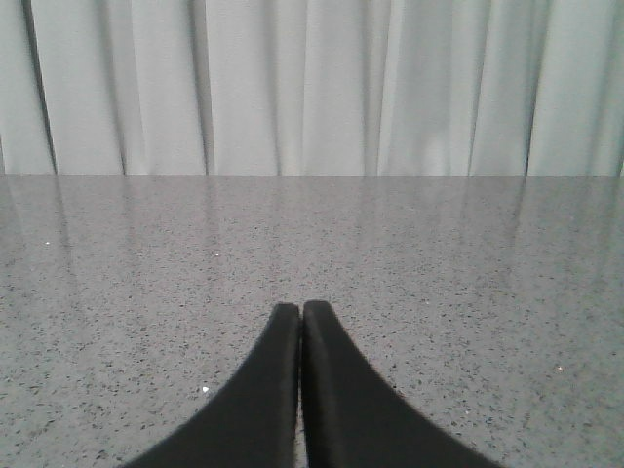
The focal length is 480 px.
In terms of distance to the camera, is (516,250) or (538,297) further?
(516,250)

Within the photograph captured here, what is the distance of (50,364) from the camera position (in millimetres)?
317

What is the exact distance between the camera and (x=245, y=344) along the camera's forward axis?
0.34m

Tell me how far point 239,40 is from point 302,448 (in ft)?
1.96

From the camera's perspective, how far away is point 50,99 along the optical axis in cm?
74.2

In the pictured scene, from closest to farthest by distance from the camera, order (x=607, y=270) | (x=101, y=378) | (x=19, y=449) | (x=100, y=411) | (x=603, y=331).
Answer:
1. (x=19, y=449)
2. (x=100, y=411)
3. (x=101, y=378)
4. (x=603, y=331)
5. (x=607, y=270)

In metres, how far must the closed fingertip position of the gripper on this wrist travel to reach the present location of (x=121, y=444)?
0.19

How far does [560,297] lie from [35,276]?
1.492 feet

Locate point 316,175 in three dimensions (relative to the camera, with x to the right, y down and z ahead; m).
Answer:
(0.024, -0.059, 0.772)

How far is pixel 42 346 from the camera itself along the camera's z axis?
336 millimetres

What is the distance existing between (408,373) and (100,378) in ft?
0.63

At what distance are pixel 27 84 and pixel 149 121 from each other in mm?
190

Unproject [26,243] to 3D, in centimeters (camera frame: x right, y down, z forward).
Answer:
(-29.0, 3.2, 51.3)

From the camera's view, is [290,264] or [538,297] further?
[290,264]

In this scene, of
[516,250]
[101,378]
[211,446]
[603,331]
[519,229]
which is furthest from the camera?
[519,229]

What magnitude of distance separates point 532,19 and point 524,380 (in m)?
0.59

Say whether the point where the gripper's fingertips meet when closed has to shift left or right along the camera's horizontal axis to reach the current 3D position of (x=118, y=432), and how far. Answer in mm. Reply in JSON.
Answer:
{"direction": "left", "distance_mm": 99}

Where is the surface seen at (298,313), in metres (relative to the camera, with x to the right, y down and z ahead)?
(-0.001, 0.023, 0.109)

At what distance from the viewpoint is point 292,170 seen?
77.4 cm

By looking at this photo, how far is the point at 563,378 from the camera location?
304mm

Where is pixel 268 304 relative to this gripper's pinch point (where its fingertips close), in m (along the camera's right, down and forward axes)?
(-0.027, 0.045, 0.270)

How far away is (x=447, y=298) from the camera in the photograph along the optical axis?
39.9 centimetres

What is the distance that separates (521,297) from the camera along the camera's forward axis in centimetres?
40.1

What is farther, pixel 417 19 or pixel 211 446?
pixel 417 19

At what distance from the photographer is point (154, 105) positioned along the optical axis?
2.416 feet

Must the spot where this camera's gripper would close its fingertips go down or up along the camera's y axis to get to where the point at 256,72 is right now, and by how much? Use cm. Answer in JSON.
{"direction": "up", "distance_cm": 24.0}

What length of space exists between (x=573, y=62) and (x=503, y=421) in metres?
0.62
